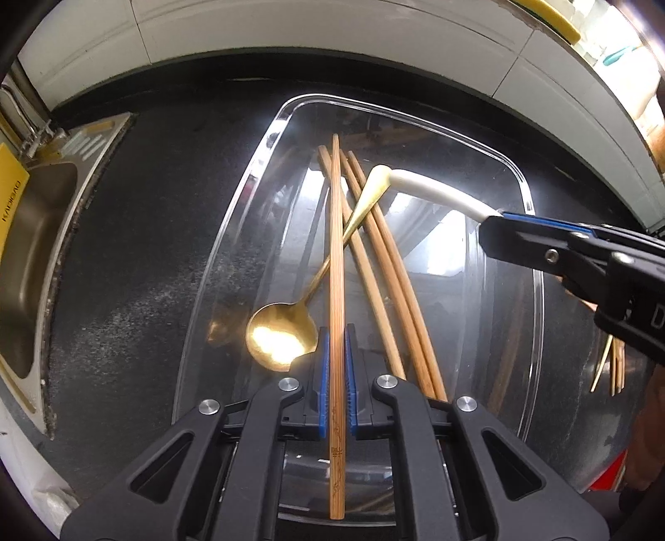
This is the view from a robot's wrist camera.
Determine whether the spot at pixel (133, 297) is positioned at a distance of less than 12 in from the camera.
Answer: yes
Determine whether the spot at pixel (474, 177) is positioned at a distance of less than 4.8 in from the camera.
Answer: no
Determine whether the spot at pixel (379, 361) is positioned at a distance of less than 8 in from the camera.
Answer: yes
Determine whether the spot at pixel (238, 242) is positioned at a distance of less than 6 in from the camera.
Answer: yes
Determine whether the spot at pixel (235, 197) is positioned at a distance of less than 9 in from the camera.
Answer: yes
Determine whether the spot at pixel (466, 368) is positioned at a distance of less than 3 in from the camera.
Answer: no
